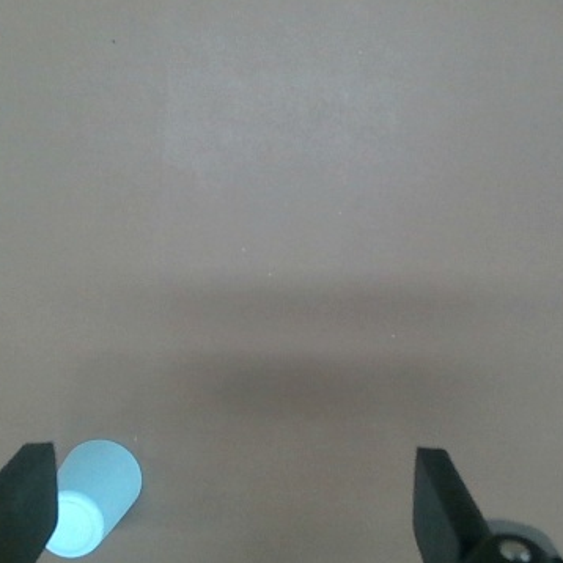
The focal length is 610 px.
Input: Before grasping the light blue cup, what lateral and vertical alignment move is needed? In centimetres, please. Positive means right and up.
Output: (-14.4, -18.2)
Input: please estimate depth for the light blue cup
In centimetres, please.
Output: 52.0
